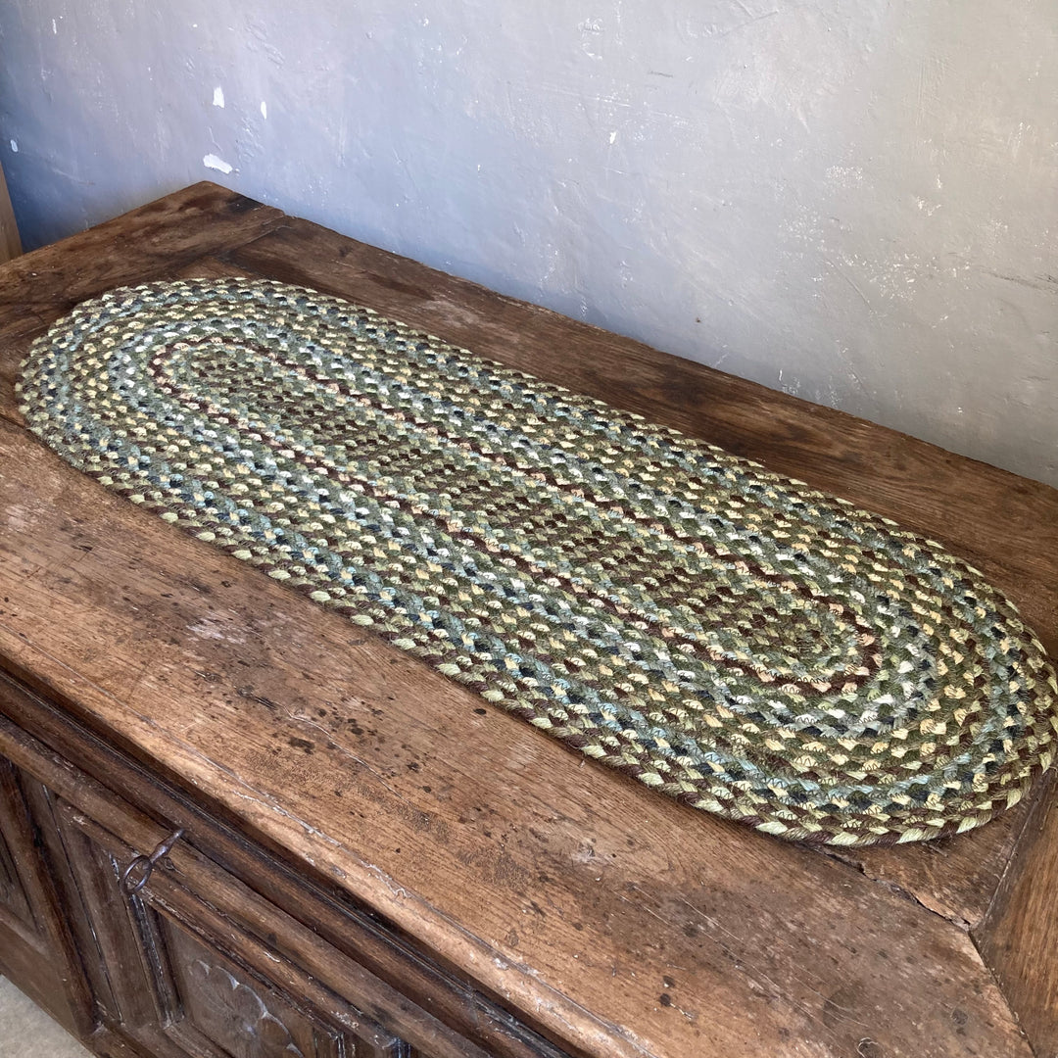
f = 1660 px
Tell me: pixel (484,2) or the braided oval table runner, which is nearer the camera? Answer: It looks like the braided oval table runner is nearer.
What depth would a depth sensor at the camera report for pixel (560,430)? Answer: That's 4.5 ft.
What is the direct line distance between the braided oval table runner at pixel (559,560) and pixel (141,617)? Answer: Straight line: 1.0 ft.
